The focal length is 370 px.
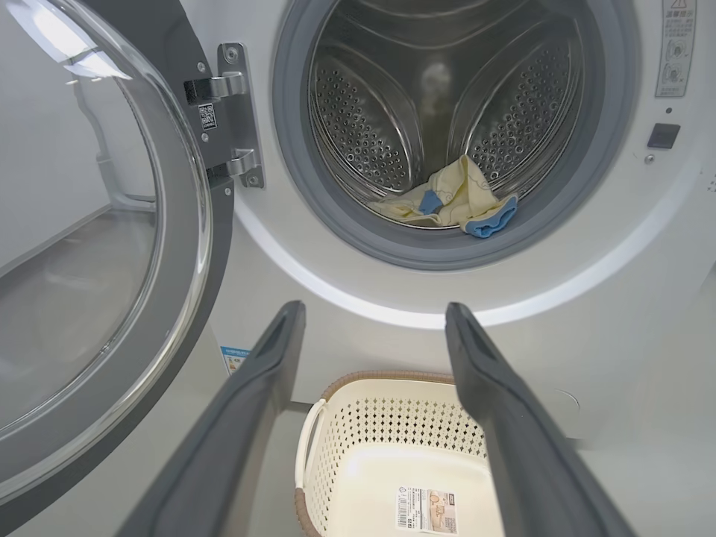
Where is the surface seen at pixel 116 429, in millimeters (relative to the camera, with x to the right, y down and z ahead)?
(-151, 101, 232)

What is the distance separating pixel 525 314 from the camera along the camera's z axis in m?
0.41

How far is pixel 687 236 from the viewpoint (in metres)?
0.32

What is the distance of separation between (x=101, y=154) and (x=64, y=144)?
22 millimetres

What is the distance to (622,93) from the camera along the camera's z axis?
11.07 inches

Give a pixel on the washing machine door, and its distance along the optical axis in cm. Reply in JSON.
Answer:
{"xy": [47, 283], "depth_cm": 23.1}

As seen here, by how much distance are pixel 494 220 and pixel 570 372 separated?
0.734ft

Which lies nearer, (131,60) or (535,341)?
(131,60)

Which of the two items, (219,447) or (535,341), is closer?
(219,447)

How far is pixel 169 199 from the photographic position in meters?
0.28

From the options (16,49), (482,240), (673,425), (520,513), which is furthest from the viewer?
(673,425)

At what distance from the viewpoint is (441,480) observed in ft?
1.66

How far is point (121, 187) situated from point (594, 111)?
383mm

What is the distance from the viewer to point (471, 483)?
502mm

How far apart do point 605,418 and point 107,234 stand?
616 millimetres

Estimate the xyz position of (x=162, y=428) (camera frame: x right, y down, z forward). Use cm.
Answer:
(-31.1, 25.6, 59.2)

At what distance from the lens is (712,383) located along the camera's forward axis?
62.6 cm

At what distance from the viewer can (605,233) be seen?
0.35 m
